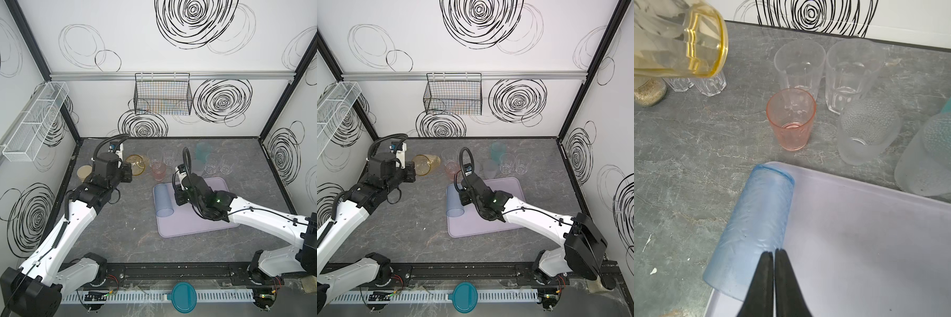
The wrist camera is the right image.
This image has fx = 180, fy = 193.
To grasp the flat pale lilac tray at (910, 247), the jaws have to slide right.
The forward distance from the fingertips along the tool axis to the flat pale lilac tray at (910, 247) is 0.09 meters.
